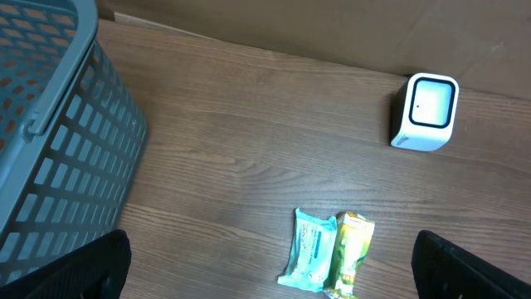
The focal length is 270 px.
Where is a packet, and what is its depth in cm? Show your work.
Location: (304, 276)
Edge pixels: (292, 246), (331, 256)
Apparent size = √((331 - 292)² + (256 - 246)²) = 40 px
True size ≈ 6.6 cm
Depth = focal length · true size / apparent size = 270 · 6.6 / 40 = 44.5 cm
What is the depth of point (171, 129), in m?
0.53
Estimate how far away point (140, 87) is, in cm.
56.0
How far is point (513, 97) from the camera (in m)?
0.56
